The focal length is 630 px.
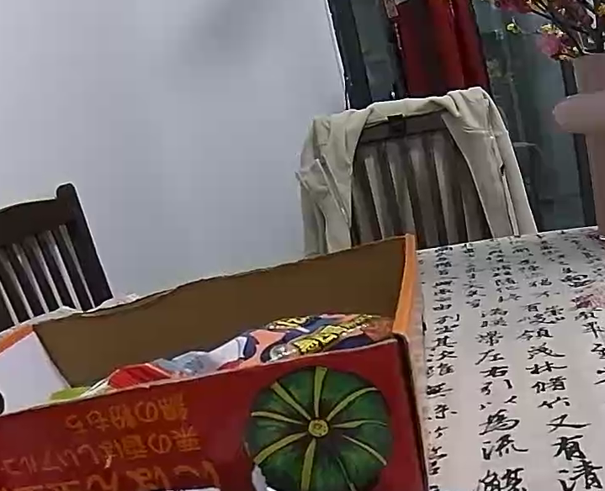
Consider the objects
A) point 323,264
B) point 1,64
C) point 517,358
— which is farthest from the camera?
point 1,64

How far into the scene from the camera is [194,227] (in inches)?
81.30

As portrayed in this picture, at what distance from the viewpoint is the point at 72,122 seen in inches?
59.76

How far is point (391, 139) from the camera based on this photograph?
4.961 feet

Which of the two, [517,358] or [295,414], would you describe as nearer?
[295,414]

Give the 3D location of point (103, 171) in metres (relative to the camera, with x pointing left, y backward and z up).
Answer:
(0.527, -1.619, 0.219)

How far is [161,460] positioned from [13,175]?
117.8 cm

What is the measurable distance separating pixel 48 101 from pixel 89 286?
1.561 feet

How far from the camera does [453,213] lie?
146.6 centimetres

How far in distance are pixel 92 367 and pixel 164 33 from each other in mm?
1735

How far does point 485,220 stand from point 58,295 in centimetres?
96.9

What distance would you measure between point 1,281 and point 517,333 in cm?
100.2

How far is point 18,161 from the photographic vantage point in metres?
1.276

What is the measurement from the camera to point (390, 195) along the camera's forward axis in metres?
1.513

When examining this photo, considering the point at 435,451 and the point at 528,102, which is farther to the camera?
the point at 528,102

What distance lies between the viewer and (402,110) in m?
1.481

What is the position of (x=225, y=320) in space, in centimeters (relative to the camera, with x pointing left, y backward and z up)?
(5.8, -47.2, -5.6)

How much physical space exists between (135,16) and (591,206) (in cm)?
168.4

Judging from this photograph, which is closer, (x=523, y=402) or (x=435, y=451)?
(x=435, y=451)

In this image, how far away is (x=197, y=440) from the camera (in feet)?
0.791

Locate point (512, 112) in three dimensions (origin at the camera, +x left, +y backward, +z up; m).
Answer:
(-0.734, -2.170, 0.516)

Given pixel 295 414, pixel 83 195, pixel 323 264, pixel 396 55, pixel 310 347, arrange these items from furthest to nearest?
pixel 396 55 → pixel 83 195 → pixel 323 264 → pixel 310 347 → pixel 295 414

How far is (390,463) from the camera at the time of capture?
0.229 meters
